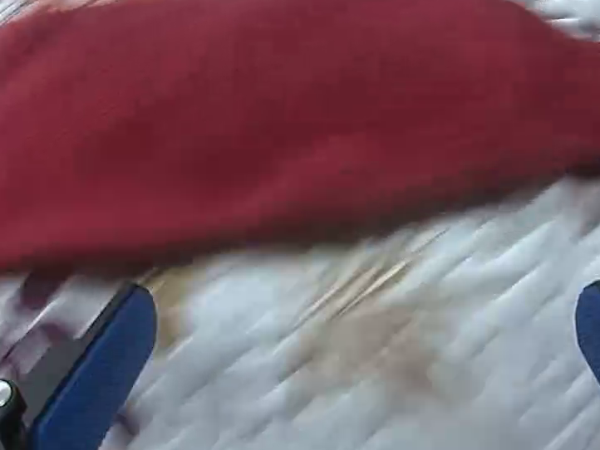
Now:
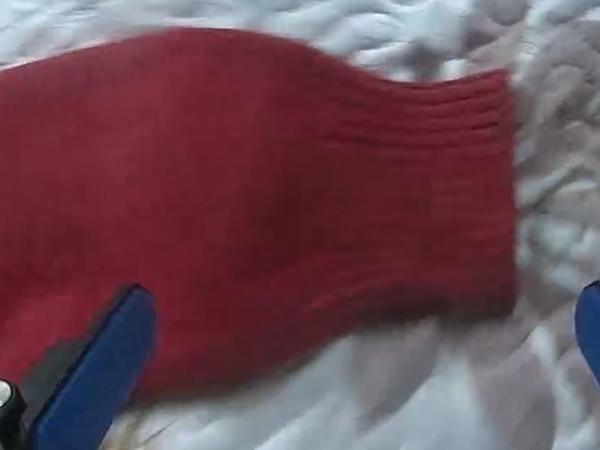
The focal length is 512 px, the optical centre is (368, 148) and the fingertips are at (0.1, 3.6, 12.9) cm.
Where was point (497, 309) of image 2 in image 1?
out of view
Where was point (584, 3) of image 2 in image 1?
out of view
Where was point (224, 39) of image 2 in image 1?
out of view
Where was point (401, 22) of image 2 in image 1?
[576, 6]
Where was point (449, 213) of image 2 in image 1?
out of view
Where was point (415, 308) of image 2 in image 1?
[595, 168]
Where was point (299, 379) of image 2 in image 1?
[534, 203]
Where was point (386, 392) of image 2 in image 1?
[585, 218]
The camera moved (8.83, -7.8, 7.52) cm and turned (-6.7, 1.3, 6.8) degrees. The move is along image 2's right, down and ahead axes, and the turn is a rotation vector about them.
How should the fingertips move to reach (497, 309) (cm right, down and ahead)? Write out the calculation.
Match in image 1: out of view, so can't triangulate
Estimated depth ~ 14.7 cm
Right of the camera ~ 3.9 cm
Down from the camera ~ 4.9 cm
Offset = (right, down, depth) - fingertips = (3.9, 4.9, 14.7) - (0.1, 3.6, 12.9) = (3.8, 1.3, 1.8) cm
Would the fingertips close on that exact spot? maybe
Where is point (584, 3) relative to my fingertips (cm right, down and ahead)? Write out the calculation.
Match in image 1: out of view, so can't triangulate
Estimated depth ~ 17.1 cm
Right of the camera ~ 8.0 cm
Down from the camera ~ -5.3 cm
Offset = (right, down, depth) - fingertips = (8.0, -5.3, 17.1) - (0.1, 3.6, 12.9) = (7.9, -8.9, 4.2) cm
Would the fingertips close on that exact spot? no
